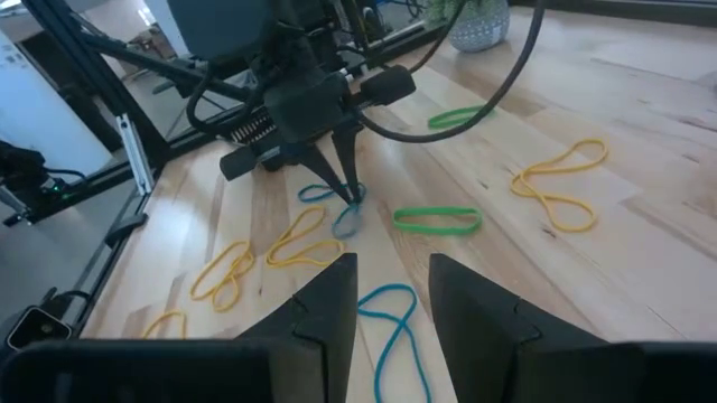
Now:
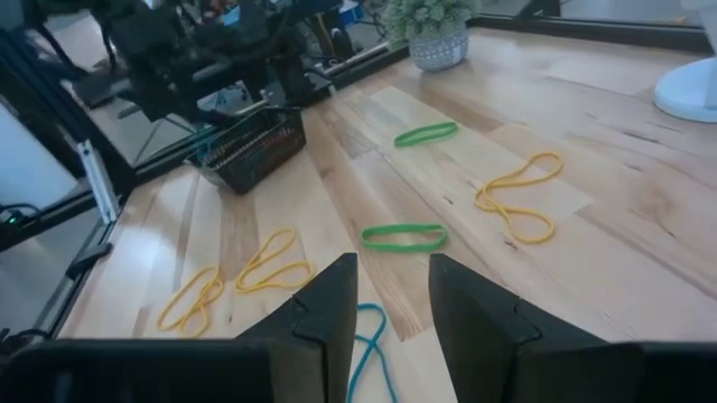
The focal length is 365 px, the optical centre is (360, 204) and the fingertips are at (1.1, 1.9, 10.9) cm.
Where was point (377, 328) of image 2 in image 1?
[407, 308]
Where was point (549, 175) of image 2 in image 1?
[593, 162]
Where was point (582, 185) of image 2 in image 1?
[628, 174]
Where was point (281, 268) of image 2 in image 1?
[311, 245]
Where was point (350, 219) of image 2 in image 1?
[381, 201]
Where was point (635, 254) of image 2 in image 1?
[686, 248]
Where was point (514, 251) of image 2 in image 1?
[552, 239]
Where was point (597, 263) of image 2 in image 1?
[643, 256]
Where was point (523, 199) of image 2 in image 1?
[564, 187]
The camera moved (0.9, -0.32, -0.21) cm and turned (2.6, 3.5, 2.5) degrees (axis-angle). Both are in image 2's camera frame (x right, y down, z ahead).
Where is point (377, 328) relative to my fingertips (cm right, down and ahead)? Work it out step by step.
Same point in image 1: (407, 308)
Lens distortion: small
With the camera's turn undone = (407, 308) rotated by (-2.6, -3.5, -2.5) degrees = (390, 324)
Shift in x = 390 - 377 = 13 px
Pixels from centre = 390 - 360 = 30 px
Depth = (focal length * move right - pixels from centre * move ahead) / shift = (365 * 0.9 - 30 * (-0.21)) / 13 = (328.5 - (-6.3)) / 13 = 334.8 / 13 = 25.8 cm
Right of the camera = (x - centre x) * depth / focal length = (377 - 360) * 25.8 / 365 = 1.2 cm
Down from the camera = (y - centre y) * depth / focal length = (328 - 204) * 25.8 / 365 = 8.8 cm
Offset = (right, down, depth) - fingertips = (1.2, 8.8, 25.8) - (1.1, 1.9, 10.9) = (0.1, 6.9, 14.9) cm
Between the fingers? no
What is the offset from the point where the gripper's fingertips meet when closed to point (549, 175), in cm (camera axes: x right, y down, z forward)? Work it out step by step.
Same point in image 1: (593, 162)
Lens distortion: small, but the point shifts too little to triangulate reliably
Estimated depth ≈ 30.6 cm
Right of the camera ≈ 16.0 cm
Down from the camera ≈ -2.5 cm
Offset = (right, down, depth) - fingertips = (16.0, -2.5, 30.6) - (1.1, 1.9, 10.9) = (14.9, -4.4, 19.7) cm
Between the fingers? no
